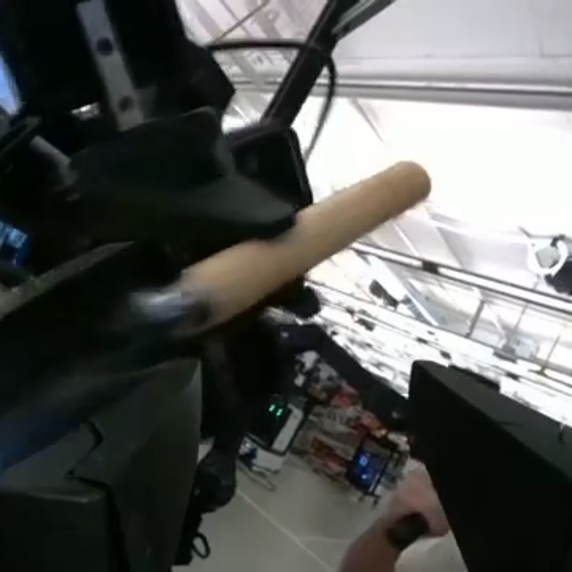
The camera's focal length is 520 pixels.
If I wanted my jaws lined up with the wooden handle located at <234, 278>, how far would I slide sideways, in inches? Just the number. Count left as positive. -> +0.7
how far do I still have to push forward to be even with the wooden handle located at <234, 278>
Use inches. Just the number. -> 1.5
